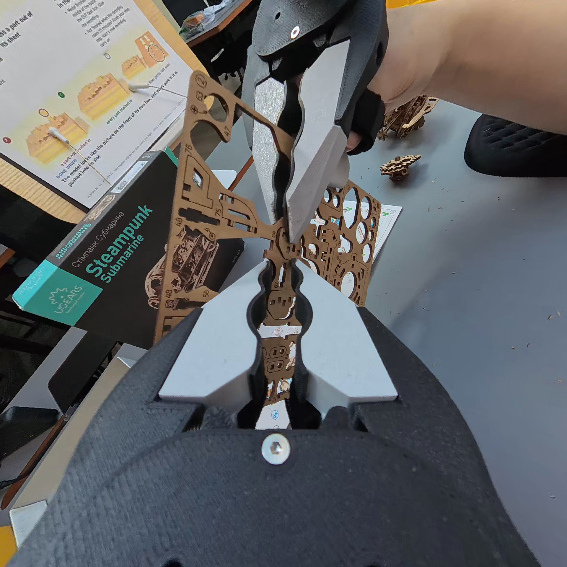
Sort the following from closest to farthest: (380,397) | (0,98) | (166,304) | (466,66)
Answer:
(380,397)
(166,304)
(466,66)
(0,98)

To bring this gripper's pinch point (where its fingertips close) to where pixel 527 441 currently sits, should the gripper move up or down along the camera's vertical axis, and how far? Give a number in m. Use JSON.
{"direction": "down", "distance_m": 0.124}

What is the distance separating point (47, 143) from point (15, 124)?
2.9cm

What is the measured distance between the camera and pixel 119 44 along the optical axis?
0.334m

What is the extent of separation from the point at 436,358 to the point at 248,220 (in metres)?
0.201

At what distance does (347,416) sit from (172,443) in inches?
1.60

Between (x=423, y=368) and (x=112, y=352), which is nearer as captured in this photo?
(x=423, y=368)

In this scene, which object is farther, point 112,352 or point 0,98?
point 112,352

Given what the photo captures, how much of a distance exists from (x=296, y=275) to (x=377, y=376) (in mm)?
64

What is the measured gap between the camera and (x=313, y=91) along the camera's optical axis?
0.417 ft

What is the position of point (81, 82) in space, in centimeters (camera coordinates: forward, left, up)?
(31.2, 26.5, 26.4)

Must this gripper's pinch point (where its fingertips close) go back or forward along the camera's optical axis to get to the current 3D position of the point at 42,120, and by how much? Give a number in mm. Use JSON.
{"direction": "forward", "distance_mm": 140}

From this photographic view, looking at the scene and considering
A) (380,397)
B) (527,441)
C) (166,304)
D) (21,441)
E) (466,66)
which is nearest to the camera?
(380,397)

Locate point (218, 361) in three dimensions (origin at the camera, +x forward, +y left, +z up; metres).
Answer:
(0.074, 0.020, -0.024)

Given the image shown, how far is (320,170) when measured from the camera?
12.9cm

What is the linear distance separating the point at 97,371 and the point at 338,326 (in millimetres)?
446

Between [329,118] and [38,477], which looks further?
[38,477]

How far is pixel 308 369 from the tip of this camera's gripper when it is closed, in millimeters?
91

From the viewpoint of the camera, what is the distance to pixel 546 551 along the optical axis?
0.461ft

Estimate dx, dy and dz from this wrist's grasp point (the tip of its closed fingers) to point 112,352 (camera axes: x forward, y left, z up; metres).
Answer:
(0.242, 0.284, -0.129)

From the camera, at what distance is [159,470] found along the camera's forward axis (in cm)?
4.7

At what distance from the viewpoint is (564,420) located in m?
0.163

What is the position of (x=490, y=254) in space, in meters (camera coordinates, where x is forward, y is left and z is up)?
(0.234, -0.203, 0.029)

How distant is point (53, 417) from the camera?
1.146ft

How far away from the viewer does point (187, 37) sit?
1862mm

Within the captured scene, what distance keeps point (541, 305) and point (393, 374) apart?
0.224 m

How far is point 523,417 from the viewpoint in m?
0.171
